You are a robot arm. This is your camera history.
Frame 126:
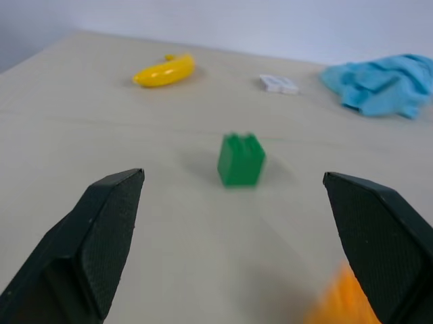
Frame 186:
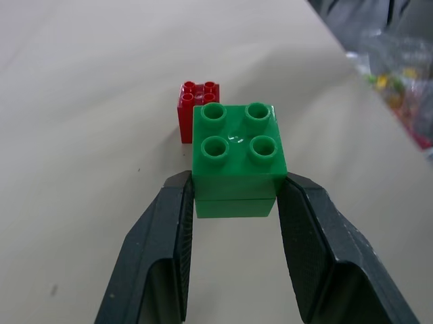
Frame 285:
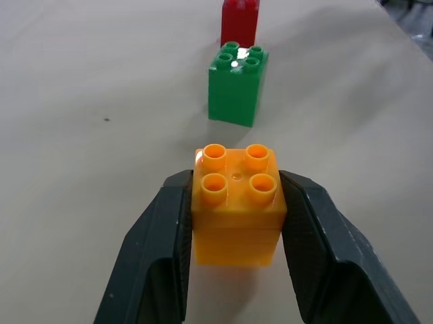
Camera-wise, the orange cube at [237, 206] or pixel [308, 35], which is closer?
The orange cube at [237, 206].
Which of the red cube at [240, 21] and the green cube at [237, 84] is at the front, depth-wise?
The green cube.
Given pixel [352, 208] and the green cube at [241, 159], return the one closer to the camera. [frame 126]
Pixel [352, 208].
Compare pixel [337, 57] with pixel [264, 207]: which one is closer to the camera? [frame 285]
Pixel [264, 207].
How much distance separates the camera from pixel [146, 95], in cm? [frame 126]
Around 35.4 cm.
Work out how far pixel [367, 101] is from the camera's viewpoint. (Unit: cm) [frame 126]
Around 44.7 cm.
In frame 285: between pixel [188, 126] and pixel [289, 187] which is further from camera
Pixel [188, 126].
